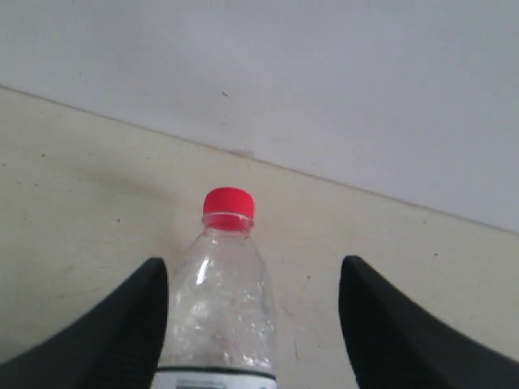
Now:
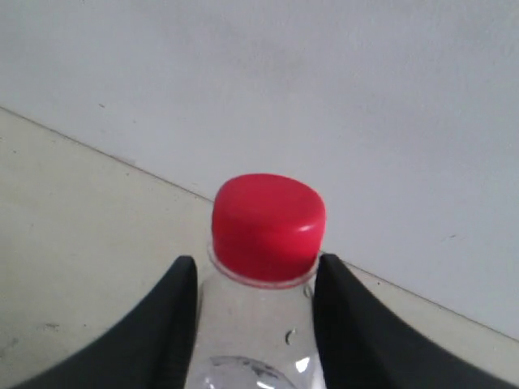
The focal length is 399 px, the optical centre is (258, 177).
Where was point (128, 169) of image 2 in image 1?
[246, 161]
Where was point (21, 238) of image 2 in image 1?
[164, 229]
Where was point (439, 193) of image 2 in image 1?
out of view
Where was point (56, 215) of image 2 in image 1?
[191, 207]
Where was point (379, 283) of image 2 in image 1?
out of view
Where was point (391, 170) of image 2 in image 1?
out of view
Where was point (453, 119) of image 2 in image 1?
out of view
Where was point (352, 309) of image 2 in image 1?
on the gripper
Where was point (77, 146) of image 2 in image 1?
[199, 147]
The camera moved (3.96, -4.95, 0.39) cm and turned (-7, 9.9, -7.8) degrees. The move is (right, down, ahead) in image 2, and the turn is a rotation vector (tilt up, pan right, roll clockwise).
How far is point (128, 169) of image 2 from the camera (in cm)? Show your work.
Match in image 1: (246, 161)
Lens distortion: small
With the camera's turn undone = (246, 161) rotated by (7, -9.9, 7.8) degrees = (181, 105)
Shift in y = 105 − 169 = -64 px
Pixels from centre = 105 − 177 = -72 px
Depth = (focal length × move down − pixels from centre × move ahead) ÷ shift = (399 × (-4.95) − (-72) × 0.39) ÷ (-64) = (-1975.05 − (-28.08)) ÷ (-64) = -1946.97 ÷ (-64) = 30.4 cm
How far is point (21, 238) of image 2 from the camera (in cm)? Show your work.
Match in image 1: (164, 229)
Lens distortion: small
With the camera's turn undone = (164, 229) rotated by (7, -9.9, 7.8) degrees = (85, 163)
Shift in y = 163 − 238 = -75 px
Pixels from centre = 163 − 177 = -14 px
Depth = (focal length × move down − pixels from centre × move ahead) ÷ shift = (399 × (-4.95) − (-14) × 0.39) ÷ (-75) = (-1975.05 − (-5.46)) ÷ (-75) = -1969.59 ÷ (-75) = 26.3 cm
